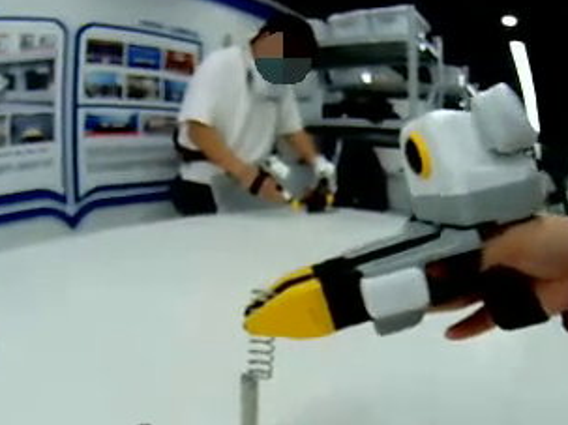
How big is the depth gap between pixel (347, 135) and pixel (29, 75)? Round it. Relative to pixel (29, 75), pixel (347, 135) is further back by 1.0 meters.
Pick the nearer of pixel (415, 10) and pixel (68, 377). Between pixel (415, 10) and pixel (68, 377), the one that comes first in depth is pixel (68, 377).
How far is it from pixel (90, 165) over to pixel (415, 10)? Round it. A string stretched from pixel (90, 165) to pixel (415, 10) would measure 2.2 meters.
Is pixel (403, 352) more in the foreground than pixel (90, 165)? Yes.
How far is pixel (210, 30) located from pixel (68, 377)? Round it. distance from pixel (210, 30) to pixel (68, 377) is roughly 3.0 meters
Would pixel (210, 30) be more than 6 meters from the camera in this shot? No.
Work out how far pixel (347, 135) is from pixel (403, 352). Round it. distance from pixel (347, 135) to pixel (403, 352) is roughly 2.5 meters
